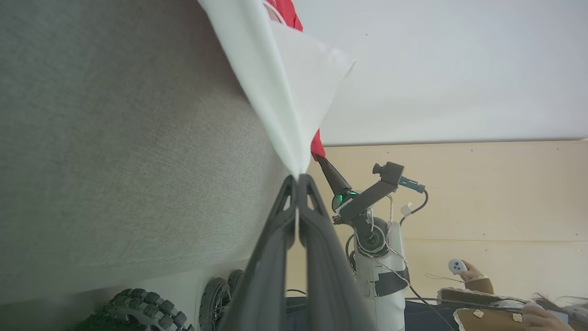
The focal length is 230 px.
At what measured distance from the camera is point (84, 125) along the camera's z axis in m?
0.124

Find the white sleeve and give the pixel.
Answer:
[285,91]

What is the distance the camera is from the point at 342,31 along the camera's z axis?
2.161 feet

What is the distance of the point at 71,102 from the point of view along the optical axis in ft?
0.382

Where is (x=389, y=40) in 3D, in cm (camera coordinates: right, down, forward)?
(28.8, -41.3, 66.9)

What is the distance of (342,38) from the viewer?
680 millimetres

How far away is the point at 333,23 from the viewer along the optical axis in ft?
2.095

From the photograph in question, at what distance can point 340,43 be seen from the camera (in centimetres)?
68.6

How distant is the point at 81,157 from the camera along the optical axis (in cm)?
12.4

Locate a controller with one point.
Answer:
[459,267]

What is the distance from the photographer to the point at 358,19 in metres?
0.623
